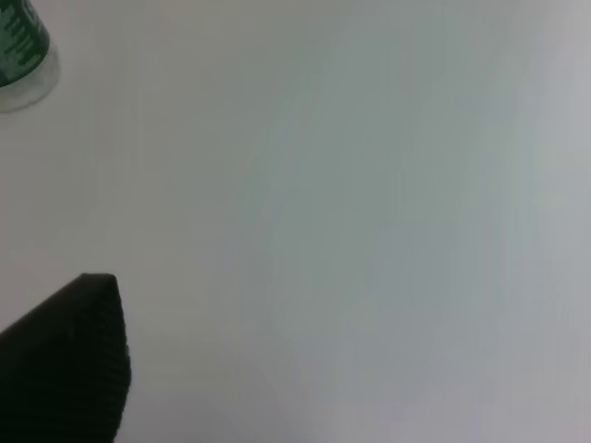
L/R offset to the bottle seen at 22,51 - 19 cm to the left.
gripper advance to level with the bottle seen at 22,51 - 28 cm.
